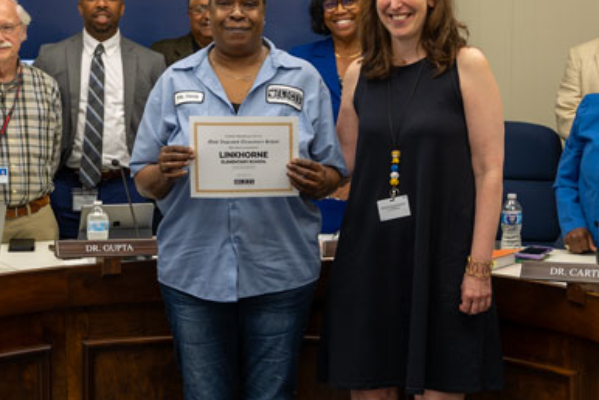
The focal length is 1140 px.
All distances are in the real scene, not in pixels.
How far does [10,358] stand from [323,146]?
978 millimetres

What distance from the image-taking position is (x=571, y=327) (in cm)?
282

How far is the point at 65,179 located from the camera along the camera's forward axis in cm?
377

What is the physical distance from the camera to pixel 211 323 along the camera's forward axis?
9.22 feet

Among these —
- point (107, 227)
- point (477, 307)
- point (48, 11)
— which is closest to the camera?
point (477, 307)

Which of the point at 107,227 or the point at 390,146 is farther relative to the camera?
the point at 107,227

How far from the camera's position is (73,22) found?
500 cm

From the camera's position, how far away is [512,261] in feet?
10.1

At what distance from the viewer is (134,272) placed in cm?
306

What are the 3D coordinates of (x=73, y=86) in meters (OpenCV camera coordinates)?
(-0.76, -0.38, 3.77)

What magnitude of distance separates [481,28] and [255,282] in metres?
2.86

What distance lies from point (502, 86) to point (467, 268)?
2.88 metres

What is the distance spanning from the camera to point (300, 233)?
2.79m

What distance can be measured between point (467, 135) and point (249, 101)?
53 centimetres

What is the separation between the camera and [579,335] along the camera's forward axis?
280cm

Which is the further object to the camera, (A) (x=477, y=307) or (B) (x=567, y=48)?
(B) (x=567, y=48)

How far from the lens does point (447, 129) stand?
2.62 m

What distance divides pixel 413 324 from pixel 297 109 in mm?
588

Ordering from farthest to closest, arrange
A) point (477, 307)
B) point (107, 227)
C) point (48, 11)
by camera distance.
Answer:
point (48, 11) > point (107, 227) > point (477, 307)

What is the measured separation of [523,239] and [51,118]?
205 centimetres

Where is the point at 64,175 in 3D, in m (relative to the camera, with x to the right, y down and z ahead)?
(-0.79, -0.08, 3.76)

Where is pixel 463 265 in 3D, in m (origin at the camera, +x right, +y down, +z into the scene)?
(0.37, 0.15, 2.64)
